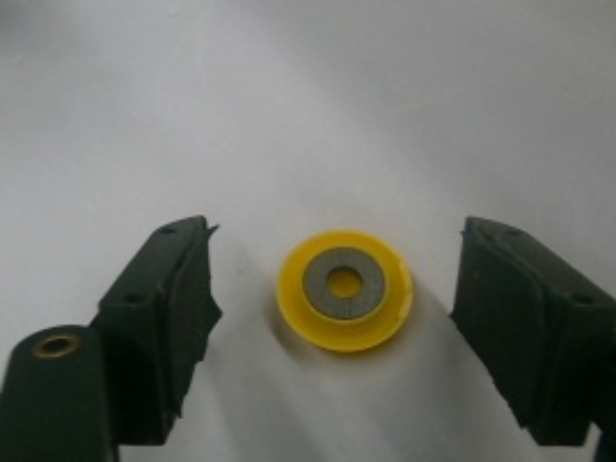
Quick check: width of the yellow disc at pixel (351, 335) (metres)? ~0.029 metres
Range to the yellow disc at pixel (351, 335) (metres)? ~0.103 metres
